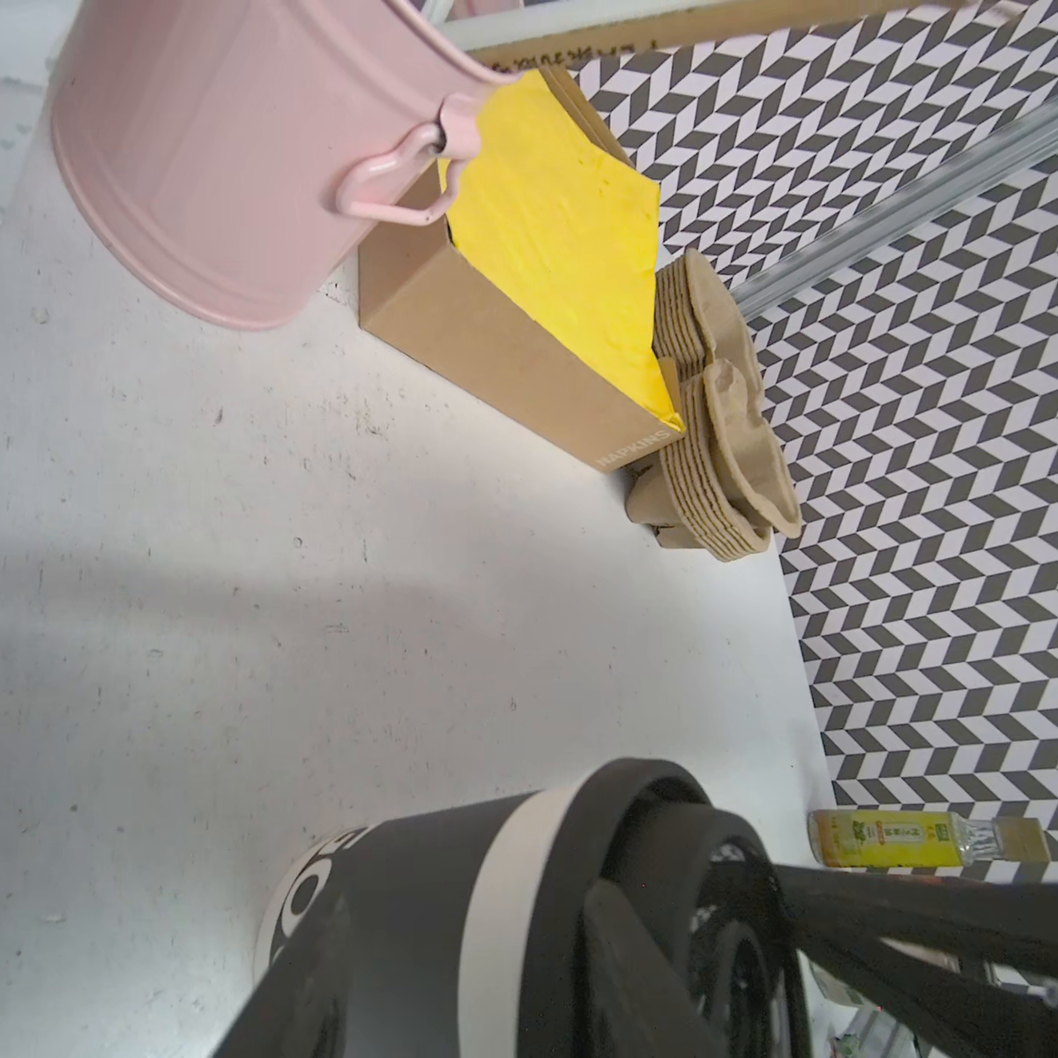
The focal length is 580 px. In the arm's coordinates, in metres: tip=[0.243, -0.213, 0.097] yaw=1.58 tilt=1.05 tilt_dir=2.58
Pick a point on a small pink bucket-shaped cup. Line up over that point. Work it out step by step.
Small pink bucket-shaped cup: at (248, 122)
Going straight down, the gripper lands at: (447, 923)
Gap right in the picture ≈ -0.035 m
Gap up in the picture ≈ 0.178 m
Picture right, in the arm's axes = (cos(yaw), sin(yaw)) = (cos(1.58), sin(1.58)) = (-0.009, 1.000)
Picture up, in the arm's axes = (-sin(yaw), cos(yaw)) = (-1.000, -0.009)
Move = gap right * picture right + gap up * picture up = -0.035 * (-0.009, 1.000) + 0.178 * (-1.000, -0.009) = (-0.178, -0.037) m
Target = tip + move = (0.243, -0.213) + (-0.178, -0.037) = (0.065, -0.250) m
Length of the move = sqrt((-0.178)^2 + (-0.037)^2) = 0.182 m
Already lined up (within 0.02 m)? 0.182 >= 0.02, so no
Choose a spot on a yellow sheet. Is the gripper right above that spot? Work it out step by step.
Yellow sheet: at (554, 214)
Going straight down, the gripper lands at: (447, 923)
Gap right in the picture ≈ 0.143 m
Gap up in the picture ≈ 0.315 m
Picture right, in the arm's axes = (cos(yaw), sin(yaw)) = (cos(1.58), sin(1.58)) = (-0.009, 1.000)
Picture up, in the arm's axes = (-sin(yaw), cos(yaw)) = (-1.000, -0.009)
Move = gap right * picture right + gap up * picture up = 0.143 * (-0.009, 1.000) + 0.315 * (-1.000, -0.009) = (-0.316, 0.140) m
Target = tip + move = (0.243, -0.213) + (-0.316, 0.140) = (-0.073, -0.073) m
Length of the move = sqrt((-0.316)^2 + 0.140^2) = 0.346 m
Lined up (within 0.02 m)? 0.346 >= 0.02, so no
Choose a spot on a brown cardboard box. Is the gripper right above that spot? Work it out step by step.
Brown cardboard box: at (429, 302)
Going straight down, the gripper lands at: (447, 923)
Gap right in the picture ≈ 0.064 m (measured parallel to the ground, though from here the point appears left of the landing spot)
Gap up in the picture ≈ 0.213 m
Picture right, in the arm's axes = (cos(yaw), sin(yaw)) = (cos(1.58), sin(1.58)) = (-0.009, 1.000)
Picture up, in the arm's axes = (-sin(yaw), cos(yaw)) = (-1.000, -0.009)
Move = gap right * picture right + gap up * picture up = 0.064 * (-0.009, 1.000) + 0.213 * (-1.000, -0.009) = (-0.214, 0.062) m
Target = tip + move = (0.243, -0.213) + (-0.214, 0.062) = (0.029, -0.151) m
Length of the move = sqrt((-0.214)^2 + 0.062^2) = 0.223 m
Lined up (within 0.02 m)? 0.223 >= 0.02, so no
